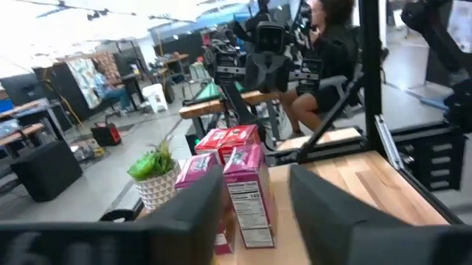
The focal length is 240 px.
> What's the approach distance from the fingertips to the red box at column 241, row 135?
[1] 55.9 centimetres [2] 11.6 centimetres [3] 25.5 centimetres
[3] 25.5 centimetres
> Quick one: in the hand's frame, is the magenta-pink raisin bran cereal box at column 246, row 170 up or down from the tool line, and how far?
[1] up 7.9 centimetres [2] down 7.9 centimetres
[2] down 7.9 centimetres
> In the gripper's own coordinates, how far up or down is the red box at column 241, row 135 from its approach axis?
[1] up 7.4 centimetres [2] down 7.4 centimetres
[2] down 7.4 centimetres
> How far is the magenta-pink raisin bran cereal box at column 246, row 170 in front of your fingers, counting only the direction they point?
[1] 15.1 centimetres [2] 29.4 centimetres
[1] 15.1 centimetres
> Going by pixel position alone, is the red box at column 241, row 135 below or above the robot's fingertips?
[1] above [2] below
[1] above
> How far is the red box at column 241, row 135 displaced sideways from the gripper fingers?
left 0.5 centimetres
